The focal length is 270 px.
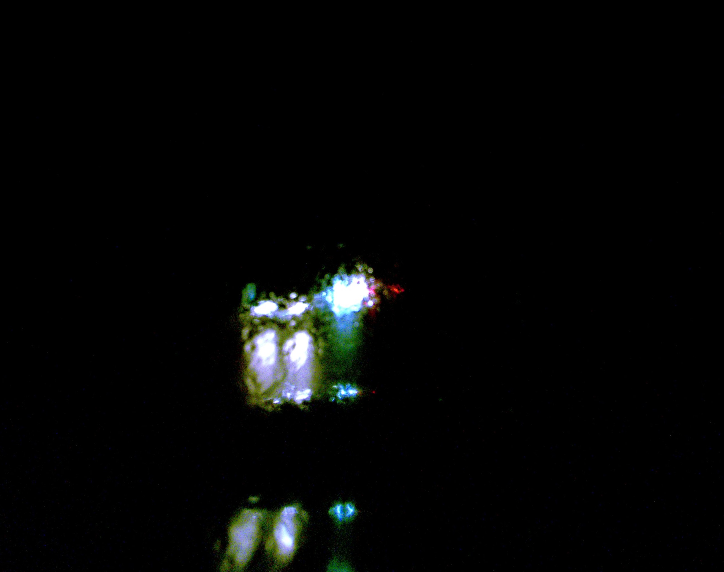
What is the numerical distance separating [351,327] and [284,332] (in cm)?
346

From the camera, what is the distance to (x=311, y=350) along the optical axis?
21.6 ft

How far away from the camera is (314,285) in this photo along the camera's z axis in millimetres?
11961

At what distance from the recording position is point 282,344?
1155cm

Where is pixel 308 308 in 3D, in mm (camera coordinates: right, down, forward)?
(-2598, 1065, 12071)

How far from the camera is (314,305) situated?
40.1ft

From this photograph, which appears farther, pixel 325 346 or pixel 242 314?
pixel 242 314

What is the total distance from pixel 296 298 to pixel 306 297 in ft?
1.40

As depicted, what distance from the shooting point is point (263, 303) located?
11661 mm

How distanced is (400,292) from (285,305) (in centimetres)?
4018

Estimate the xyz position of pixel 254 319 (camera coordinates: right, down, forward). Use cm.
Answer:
(-527, 164, 1262)

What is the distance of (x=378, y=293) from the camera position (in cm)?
2539

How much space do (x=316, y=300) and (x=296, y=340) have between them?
1.92 metres

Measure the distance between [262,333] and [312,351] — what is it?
5.75 m

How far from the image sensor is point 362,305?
24983 millimetres

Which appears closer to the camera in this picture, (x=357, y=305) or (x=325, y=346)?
(x=325, y=346)

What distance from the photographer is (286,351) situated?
11558mm

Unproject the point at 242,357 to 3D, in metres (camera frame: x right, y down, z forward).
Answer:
(-2.69, 1.55, 5.82)

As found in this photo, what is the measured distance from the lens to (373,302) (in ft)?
82.3

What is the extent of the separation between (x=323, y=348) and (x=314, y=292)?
5.64 metres
